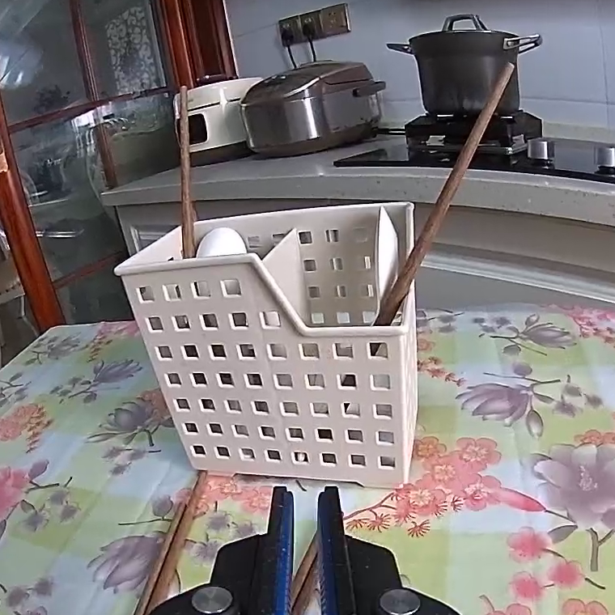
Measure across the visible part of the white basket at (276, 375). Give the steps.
Real span ≈ 16.1 cm
Edge pixels: (264, 213), (269, 475)
Span in the image = √((269 - 264)² + (475 - 213)²) = 262 px
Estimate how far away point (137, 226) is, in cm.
123.0
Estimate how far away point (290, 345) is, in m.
0.246
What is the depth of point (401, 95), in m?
1.144
